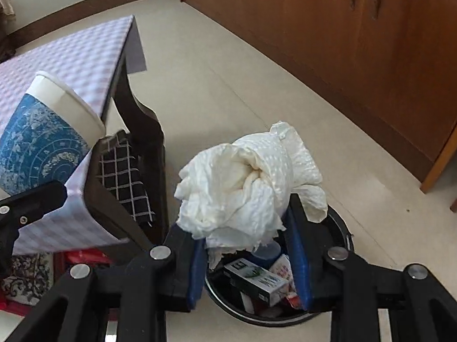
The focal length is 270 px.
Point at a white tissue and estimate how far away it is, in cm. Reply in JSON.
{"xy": [235, 188], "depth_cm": 9.9}
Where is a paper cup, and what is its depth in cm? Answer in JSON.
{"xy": [53, 128], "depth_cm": 13.2}
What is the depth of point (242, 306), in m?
0.452
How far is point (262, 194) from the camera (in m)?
0.096
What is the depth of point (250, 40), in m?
1.380
